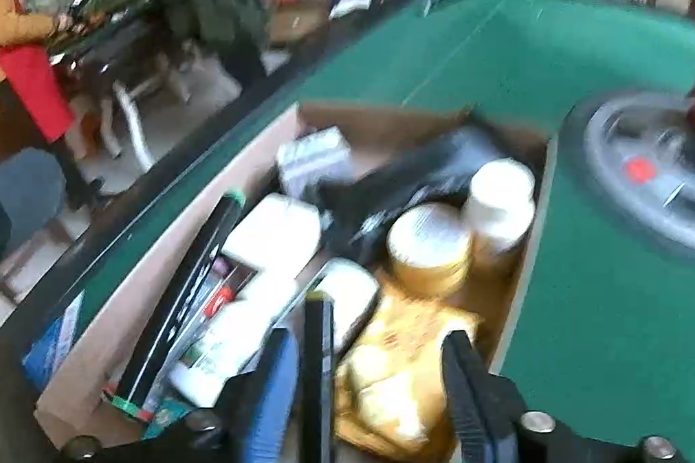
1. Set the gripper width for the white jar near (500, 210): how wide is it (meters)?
0.035 meters
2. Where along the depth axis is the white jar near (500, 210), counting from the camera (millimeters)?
189 millimeters
